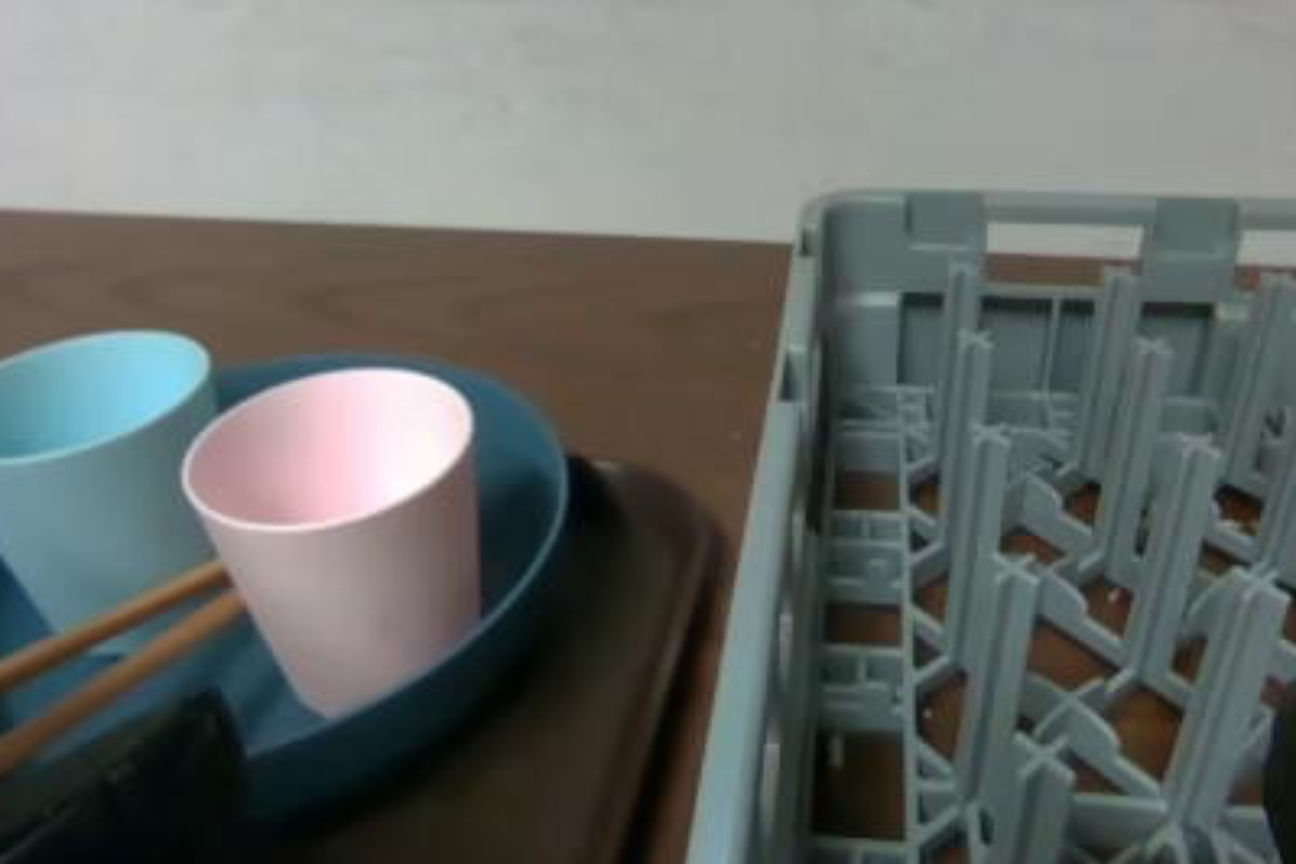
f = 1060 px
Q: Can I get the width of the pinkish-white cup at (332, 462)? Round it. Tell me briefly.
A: Width-wise, the pinkish-white cup at (332, 462) comes in at 7cm.
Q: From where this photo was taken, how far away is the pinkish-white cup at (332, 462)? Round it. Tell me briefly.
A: From where the picture was taken, the pinkish-white cup at (332, 462) is about 31cm away.
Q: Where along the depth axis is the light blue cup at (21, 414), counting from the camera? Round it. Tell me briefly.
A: The estimated depth of the light blue cup at (21, 414) from the camera is 32cm.
